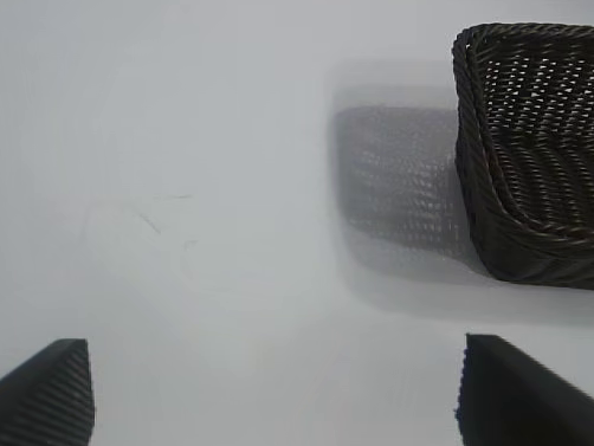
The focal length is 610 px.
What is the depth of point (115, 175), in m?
0.472
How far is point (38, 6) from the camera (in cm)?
60.3
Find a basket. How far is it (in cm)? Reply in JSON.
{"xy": [554, 144], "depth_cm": 51.3}
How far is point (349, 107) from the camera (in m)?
0.541
